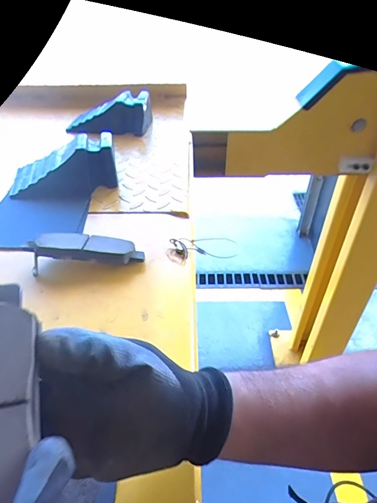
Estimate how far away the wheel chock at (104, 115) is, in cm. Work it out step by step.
Edge pixels: (70, 123), (151, 123)
True span ≈ 17.4 cm
Apparent span = 151 - 70 = 81 px
Focal length ≈ 360 px
Depth = focal length · true span / apparent span = 360 · 17.4 / 81 = 77.3 cm
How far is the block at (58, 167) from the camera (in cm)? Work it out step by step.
Edge pixels: (8, 192), (117, 179)
True span ≈ 17.9 cm
Apparent span = √((117 - 8)² + (192 - 179)²) = 110 px
Depth = focal length · true span / apparent span = 360 · 17.9 / 110 = 58.6 cm
